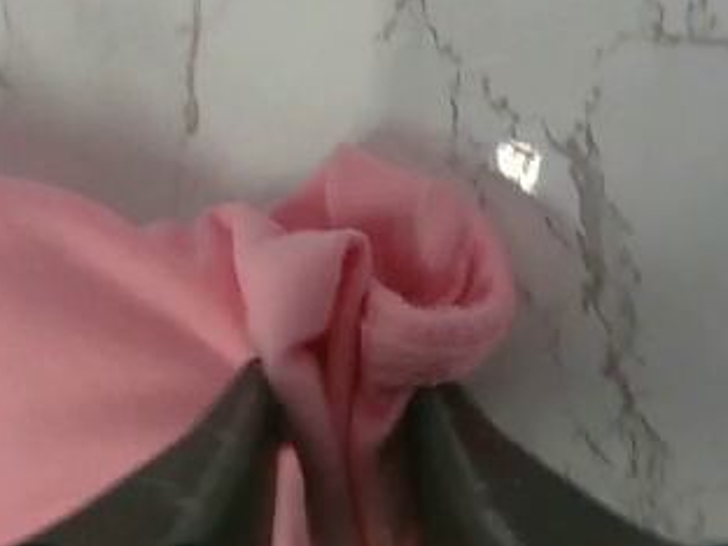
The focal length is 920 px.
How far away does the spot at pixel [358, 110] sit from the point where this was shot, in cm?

15.1 cm

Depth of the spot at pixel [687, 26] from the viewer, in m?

0.124 m

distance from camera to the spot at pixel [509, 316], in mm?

141 mm

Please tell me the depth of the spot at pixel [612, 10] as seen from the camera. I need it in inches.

5.1 in

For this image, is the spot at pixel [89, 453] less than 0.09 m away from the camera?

no

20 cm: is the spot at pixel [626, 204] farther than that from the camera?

no

